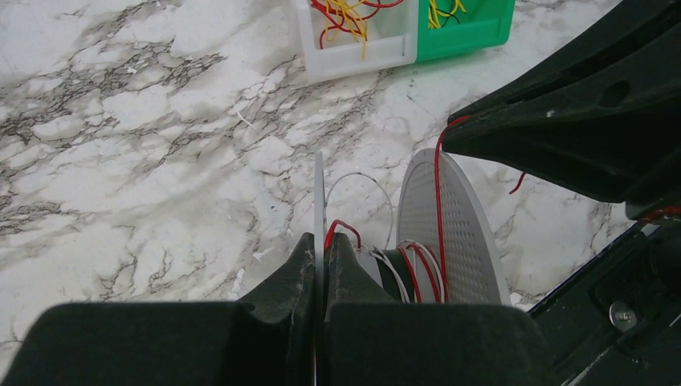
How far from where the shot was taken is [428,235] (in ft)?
0.621

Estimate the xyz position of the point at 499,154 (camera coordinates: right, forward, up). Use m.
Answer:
(0.076, 0.169, 0.020)

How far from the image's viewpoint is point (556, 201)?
0.380 m

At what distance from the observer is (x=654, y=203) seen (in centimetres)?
13.1

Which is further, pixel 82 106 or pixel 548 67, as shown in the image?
pixel 82 106

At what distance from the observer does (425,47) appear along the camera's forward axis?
363 millimetres

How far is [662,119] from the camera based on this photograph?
11.8 cm

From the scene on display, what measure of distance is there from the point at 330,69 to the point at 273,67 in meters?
0.070

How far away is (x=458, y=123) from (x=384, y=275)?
0.088 meters

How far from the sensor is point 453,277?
162 mm

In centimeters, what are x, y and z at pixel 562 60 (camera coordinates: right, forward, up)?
(8.2, 12.9, 5.1)

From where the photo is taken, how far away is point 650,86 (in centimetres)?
9.7

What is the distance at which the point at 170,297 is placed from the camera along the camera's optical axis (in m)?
0.286

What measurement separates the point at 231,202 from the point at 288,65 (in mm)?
161

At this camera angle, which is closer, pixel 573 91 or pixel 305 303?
pixel 305 303

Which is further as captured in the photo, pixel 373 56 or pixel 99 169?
pixel 373 56
